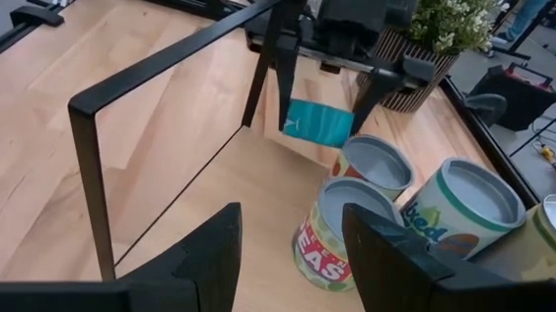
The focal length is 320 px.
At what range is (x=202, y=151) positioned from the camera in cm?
35.5

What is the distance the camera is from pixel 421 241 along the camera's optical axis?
7.7 centimetres

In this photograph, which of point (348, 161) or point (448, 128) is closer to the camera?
point (348, 161)

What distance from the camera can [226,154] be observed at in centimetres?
30.5

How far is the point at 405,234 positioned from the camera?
0.081m

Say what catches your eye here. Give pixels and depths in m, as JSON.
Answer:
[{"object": "teal can", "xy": [317, 123], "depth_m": 0.271}]

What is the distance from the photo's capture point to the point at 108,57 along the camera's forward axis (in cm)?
42.6

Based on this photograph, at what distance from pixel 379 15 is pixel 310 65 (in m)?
0.349

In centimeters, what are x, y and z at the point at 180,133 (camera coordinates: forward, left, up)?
(36.4, 11.2, 2.6)

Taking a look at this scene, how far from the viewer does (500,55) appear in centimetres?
373.1

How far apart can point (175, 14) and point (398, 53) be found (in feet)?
1.301

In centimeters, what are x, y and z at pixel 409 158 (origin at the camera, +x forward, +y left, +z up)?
(47.1, -19.1, -0.5)

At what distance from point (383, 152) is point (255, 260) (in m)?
0.143

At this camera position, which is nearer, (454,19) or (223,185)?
(223,185)

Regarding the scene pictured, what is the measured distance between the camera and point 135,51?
18.00 inches

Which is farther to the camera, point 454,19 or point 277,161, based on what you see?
point 454,19

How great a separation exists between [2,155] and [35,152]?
0.97 inches

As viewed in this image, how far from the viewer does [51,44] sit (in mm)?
410
